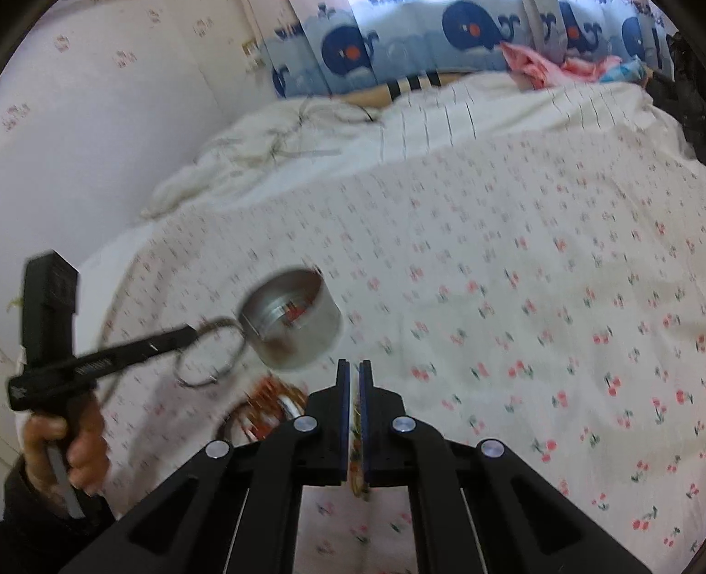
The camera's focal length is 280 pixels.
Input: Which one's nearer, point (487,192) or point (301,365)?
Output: point (301,365)
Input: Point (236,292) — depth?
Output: around 389 millimeters
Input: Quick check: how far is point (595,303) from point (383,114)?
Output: around 867 millimeters
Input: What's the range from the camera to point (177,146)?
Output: around 814 millimeters
